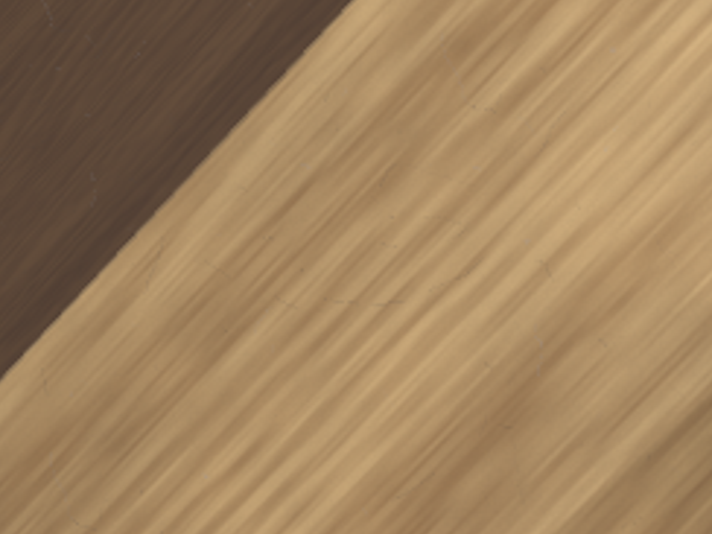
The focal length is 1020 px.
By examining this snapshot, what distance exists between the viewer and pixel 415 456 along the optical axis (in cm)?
29.8

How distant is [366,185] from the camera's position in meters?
0.313

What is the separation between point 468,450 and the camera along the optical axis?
294 mm

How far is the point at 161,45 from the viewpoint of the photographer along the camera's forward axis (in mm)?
1041

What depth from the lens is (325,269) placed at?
12.33 inches

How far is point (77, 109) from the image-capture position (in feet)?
3.466
